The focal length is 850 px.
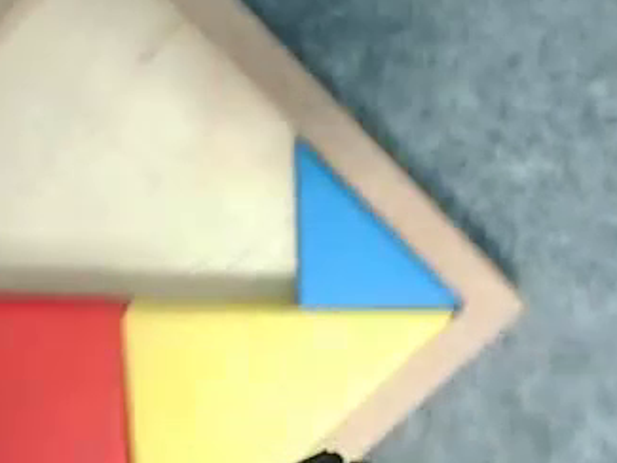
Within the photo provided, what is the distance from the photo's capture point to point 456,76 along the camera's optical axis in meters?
0.178

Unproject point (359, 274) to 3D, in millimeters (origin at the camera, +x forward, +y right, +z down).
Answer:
(177, 11, 9)

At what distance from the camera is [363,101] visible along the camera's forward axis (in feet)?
0.591

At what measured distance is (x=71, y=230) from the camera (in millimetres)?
185

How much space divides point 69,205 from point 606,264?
0.115 metres

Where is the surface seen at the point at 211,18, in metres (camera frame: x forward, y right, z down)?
(0.176, -0.018, -0.041)

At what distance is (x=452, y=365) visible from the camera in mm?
180

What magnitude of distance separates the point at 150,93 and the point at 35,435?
2.98 inches

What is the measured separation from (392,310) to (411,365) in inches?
0.51

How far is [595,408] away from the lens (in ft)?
0.616

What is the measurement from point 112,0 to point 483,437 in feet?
0.395

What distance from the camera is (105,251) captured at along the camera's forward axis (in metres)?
0.185

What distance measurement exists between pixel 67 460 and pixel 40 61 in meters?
0.082

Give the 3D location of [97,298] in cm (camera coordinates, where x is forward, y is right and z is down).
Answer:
(18.6, -4.4, 1.4)

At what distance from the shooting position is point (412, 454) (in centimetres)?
19.2

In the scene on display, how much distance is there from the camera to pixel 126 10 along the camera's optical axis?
0.177 meters

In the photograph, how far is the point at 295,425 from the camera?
183mm
